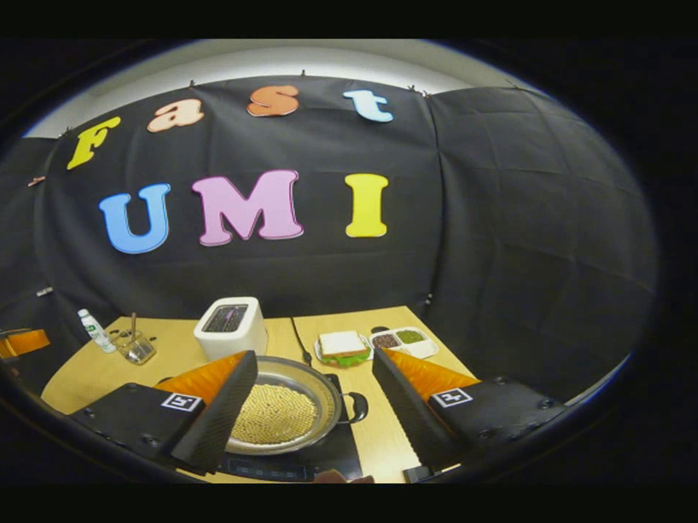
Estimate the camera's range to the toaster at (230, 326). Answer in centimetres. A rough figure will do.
It's roughly 38cm from the lens.
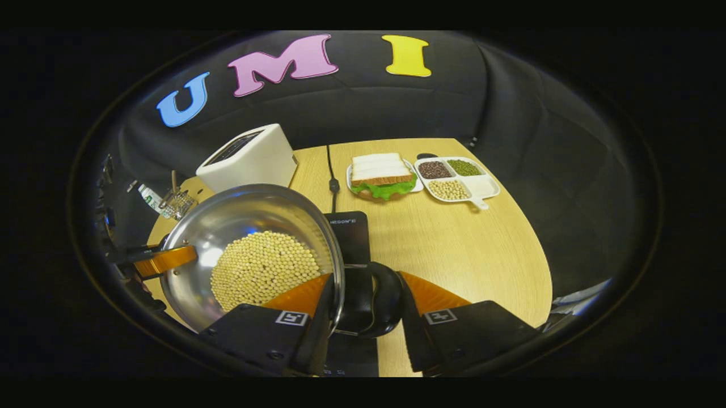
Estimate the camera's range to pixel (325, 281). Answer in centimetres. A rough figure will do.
It's roughly 12cm from the lens.
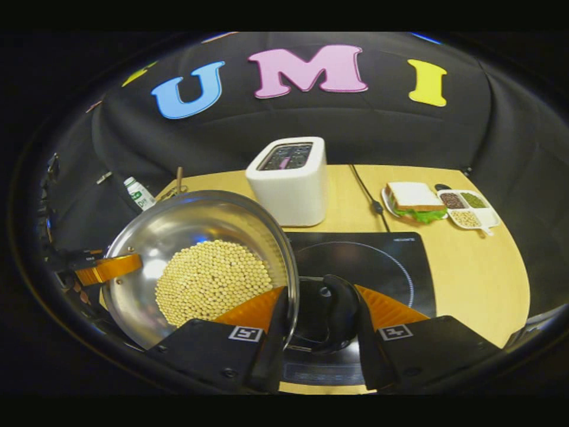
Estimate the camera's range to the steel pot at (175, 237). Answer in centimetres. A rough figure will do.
It's roughly 22cm from the lens.
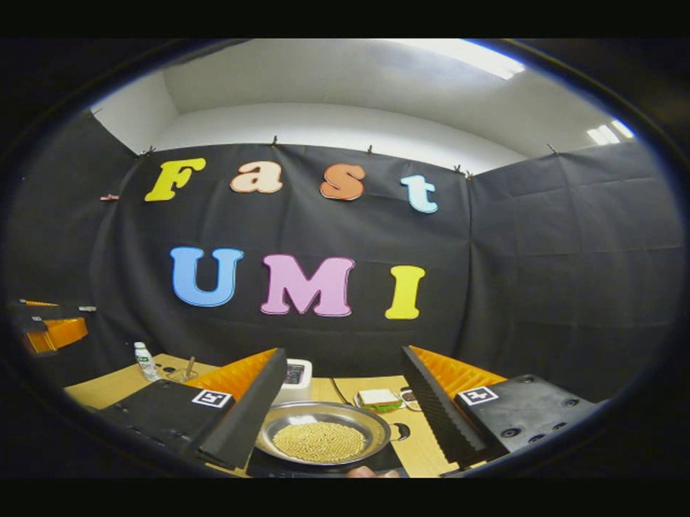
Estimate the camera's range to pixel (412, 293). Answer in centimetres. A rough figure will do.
It's roughly 82cm from the lens.
